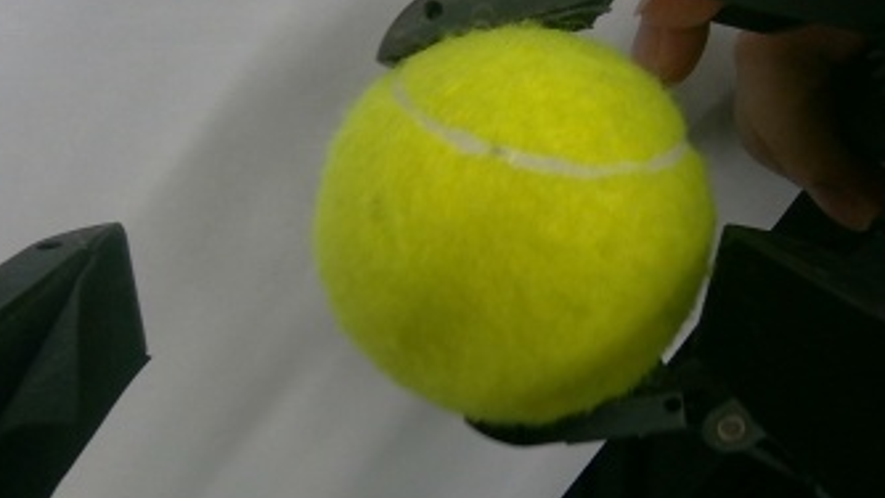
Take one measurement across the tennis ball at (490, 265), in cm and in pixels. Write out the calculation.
Real size ≈ 6.4 cm
Endpoints: (426, 395), (601, 46)
Apparent size = √((601 − 426)² + (395 − 46)²) = 390 px
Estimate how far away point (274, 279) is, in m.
0.180
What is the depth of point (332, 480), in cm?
19.5
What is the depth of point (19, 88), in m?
0.160
